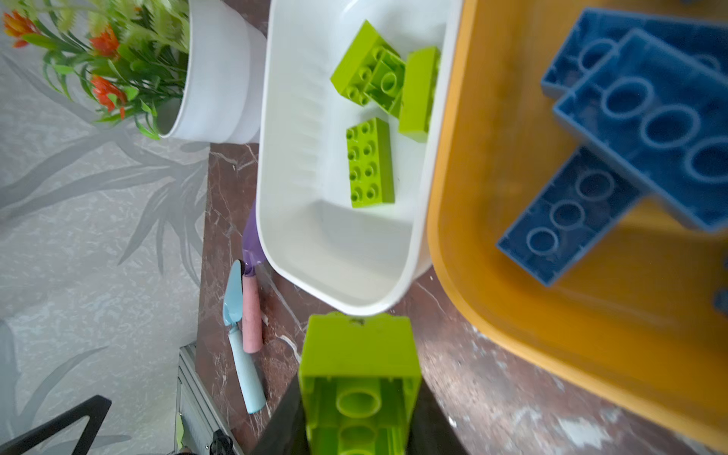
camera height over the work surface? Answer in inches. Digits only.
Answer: 7.5
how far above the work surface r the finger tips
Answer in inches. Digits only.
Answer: 4.7
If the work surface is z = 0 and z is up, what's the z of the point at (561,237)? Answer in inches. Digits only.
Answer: 1.0
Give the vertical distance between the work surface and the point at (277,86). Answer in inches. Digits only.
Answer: 2.3
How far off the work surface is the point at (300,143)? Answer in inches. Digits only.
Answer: 1.2
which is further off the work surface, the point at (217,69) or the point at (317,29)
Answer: point at (217,69)
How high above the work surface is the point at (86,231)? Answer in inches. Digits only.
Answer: 5.8
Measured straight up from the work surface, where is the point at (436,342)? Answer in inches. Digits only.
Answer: 0.0
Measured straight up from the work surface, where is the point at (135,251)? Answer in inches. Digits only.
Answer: 3.3
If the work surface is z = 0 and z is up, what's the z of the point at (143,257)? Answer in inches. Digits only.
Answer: 2.8
